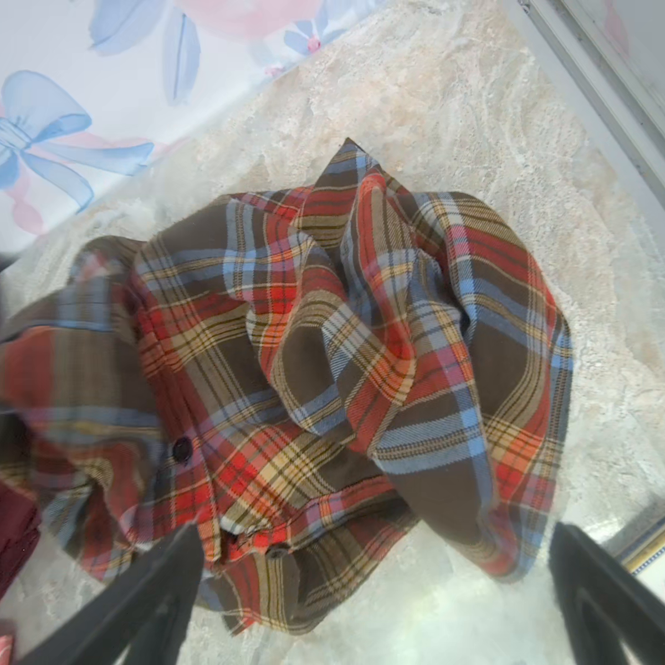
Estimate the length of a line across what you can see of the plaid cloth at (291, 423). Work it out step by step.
Actual size ≈ 25.1 cm
Edges: (207, 207), (356, 588)
Size in the image = sqrt((356 - 207)^2 + (588 - 207)^2) = 409 px
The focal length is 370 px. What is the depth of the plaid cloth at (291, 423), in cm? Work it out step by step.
Depth = focal length * actual size / size in the image = 370 * 25.1 / 409 = 22.7 cm
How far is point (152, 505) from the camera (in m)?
0.203
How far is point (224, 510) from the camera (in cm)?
21.1
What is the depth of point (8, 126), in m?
0.345
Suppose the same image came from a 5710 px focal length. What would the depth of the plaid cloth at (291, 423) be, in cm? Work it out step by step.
Depth = focal length * actual size / size in the image = 5710 * 25.1 / 409 = 350.4 cm
